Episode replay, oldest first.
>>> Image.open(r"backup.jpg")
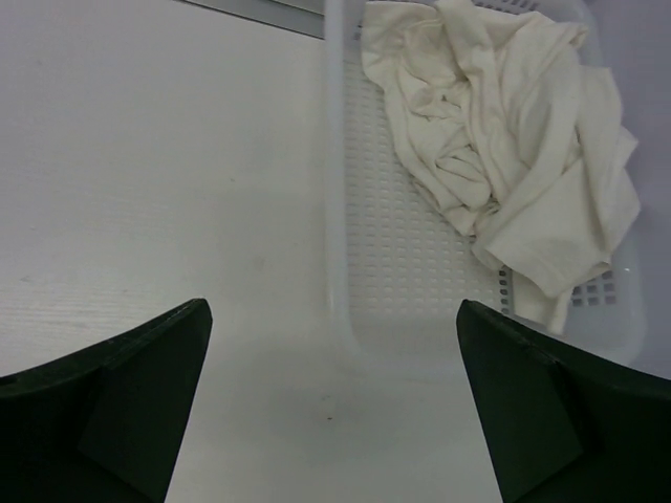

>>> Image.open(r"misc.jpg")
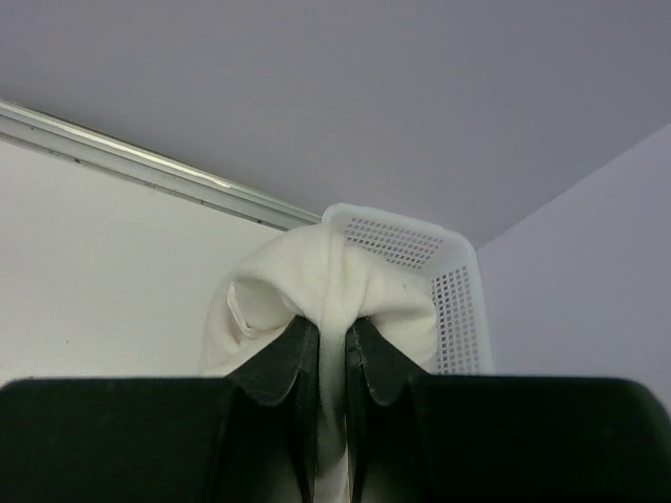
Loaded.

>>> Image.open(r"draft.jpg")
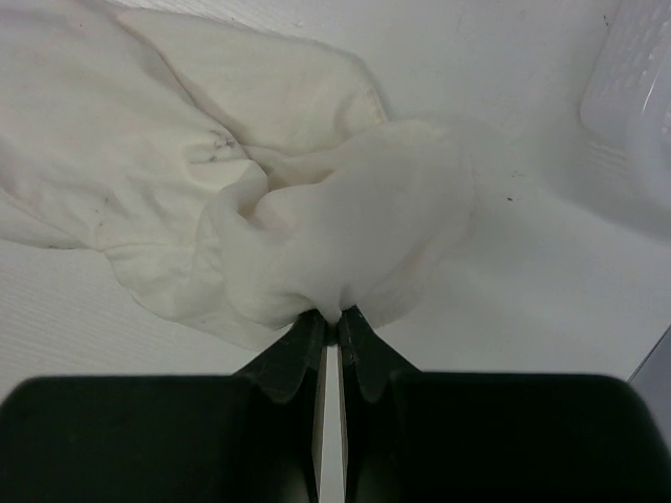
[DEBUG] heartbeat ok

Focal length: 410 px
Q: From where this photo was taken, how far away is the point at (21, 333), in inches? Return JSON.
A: {"value_in": 11.2}
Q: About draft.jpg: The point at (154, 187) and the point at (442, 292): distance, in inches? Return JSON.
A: {"value_in": 8.0}
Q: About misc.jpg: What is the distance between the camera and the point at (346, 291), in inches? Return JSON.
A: {"value_in": 4.7}
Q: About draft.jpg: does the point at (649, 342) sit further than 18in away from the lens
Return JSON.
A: {"value": false}
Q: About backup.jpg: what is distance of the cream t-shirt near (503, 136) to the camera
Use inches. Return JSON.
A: {"value_in": 15.5}
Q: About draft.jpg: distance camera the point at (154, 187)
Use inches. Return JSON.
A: {"value_in": 9.3}
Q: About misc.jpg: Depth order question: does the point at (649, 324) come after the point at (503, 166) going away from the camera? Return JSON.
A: {"value": false}
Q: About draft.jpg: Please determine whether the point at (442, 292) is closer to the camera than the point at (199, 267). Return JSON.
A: {"value": false}
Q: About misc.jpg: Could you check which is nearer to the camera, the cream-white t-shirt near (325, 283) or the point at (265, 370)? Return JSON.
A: {"value": "point at (265, 370)"}
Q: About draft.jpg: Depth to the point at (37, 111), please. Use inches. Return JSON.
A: {"value_in": 8.8}
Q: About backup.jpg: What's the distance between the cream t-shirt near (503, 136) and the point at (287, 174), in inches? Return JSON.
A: {"value_in": 8.3}
